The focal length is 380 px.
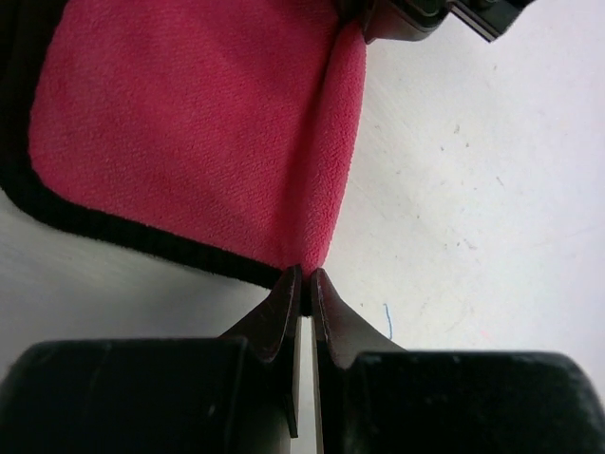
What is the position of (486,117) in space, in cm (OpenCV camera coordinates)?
(13.2, -7.8, 26.4)

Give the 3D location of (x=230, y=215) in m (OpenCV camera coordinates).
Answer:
(-0.031, -0.005, 0.161)

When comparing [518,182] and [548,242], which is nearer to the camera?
[518,182]

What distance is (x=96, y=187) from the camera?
137 millimetres

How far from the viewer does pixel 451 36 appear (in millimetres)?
239

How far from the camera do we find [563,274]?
1.135 ft

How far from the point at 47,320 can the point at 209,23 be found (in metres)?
0.130

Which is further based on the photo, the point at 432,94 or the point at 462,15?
the point at 432,94

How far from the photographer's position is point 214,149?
6.21 inches

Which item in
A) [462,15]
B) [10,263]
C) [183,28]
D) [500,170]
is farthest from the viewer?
[500,170]

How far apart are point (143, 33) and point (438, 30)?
0.583 ft

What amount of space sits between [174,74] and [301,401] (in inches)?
6.49

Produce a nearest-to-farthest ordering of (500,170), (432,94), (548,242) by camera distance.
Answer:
1. (432,94)
2. (500,170)
3. (548,242)

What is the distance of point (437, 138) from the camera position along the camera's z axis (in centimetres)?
23.6

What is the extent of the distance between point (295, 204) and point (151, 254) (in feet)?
0.210

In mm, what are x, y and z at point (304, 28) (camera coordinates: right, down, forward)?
(1, -94, 178)

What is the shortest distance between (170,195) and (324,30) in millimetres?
110

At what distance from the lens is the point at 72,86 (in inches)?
5.15

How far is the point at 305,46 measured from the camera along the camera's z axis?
17.9cm

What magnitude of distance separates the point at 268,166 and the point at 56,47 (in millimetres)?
87

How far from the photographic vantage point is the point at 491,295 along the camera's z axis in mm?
281

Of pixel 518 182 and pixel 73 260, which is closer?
pixel 73 260

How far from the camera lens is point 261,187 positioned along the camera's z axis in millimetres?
168
